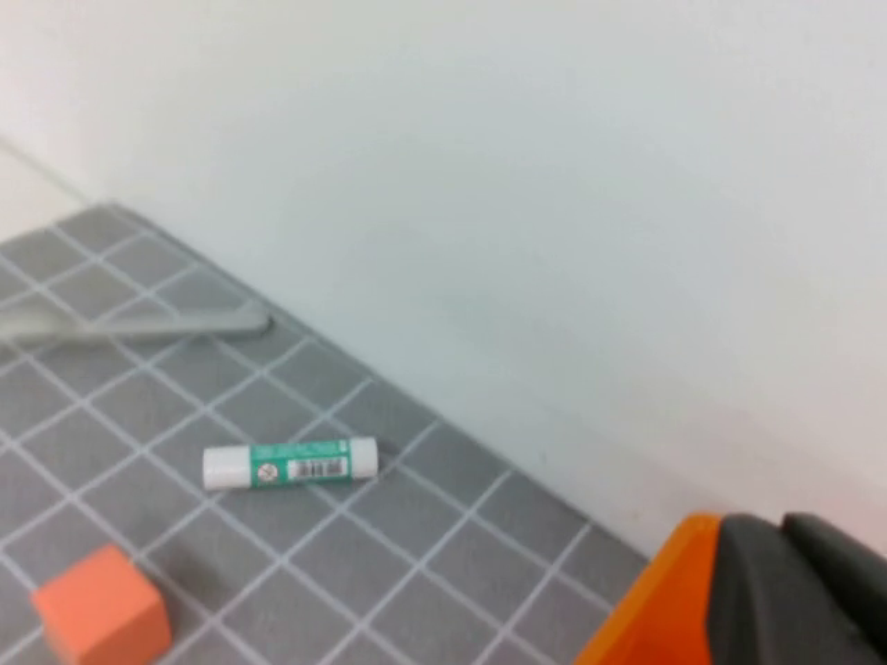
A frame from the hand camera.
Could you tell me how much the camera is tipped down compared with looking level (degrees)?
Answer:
about 41 deg
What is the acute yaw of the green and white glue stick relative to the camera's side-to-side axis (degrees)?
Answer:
about 10 deg
